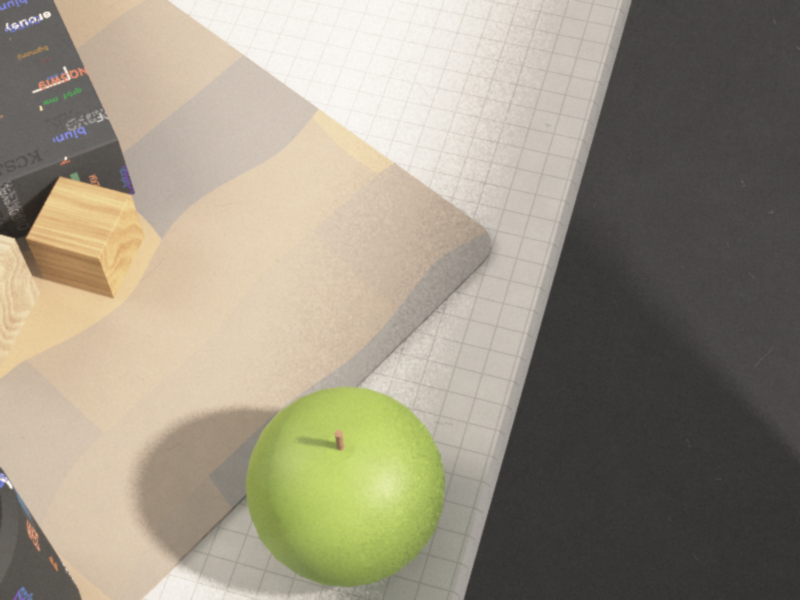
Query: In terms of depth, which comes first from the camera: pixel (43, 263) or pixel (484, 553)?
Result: pixel (43, 263)
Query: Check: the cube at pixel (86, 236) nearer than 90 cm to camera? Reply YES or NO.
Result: YES.
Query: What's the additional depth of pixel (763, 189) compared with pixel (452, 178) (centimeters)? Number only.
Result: 80.0
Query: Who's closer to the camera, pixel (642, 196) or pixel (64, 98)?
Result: pixel (64, 98)
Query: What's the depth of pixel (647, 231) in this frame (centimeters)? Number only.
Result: 135.2
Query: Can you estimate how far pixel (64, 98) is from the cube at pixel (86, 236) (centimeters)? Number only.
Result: 6.1
